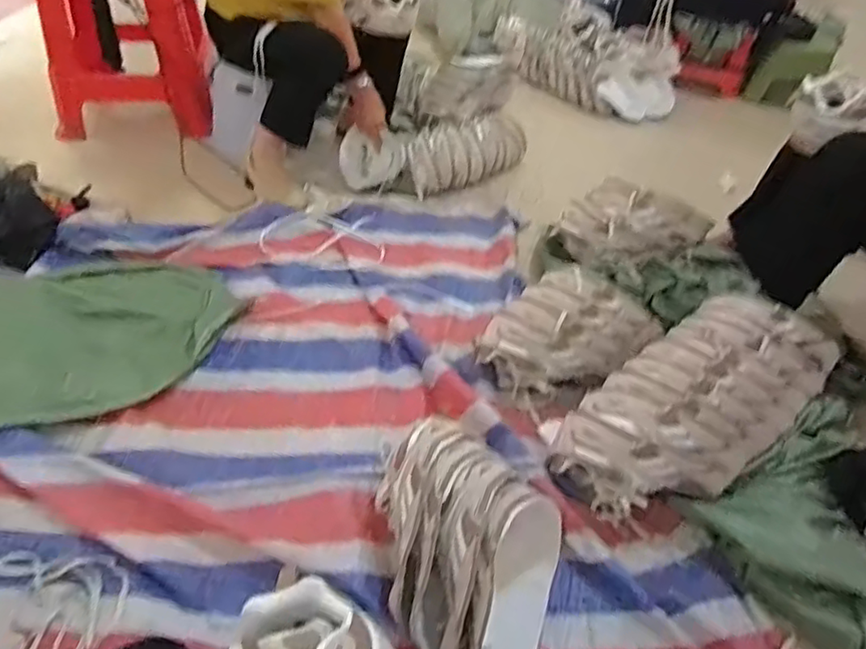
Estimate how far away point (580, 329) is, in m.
1.021
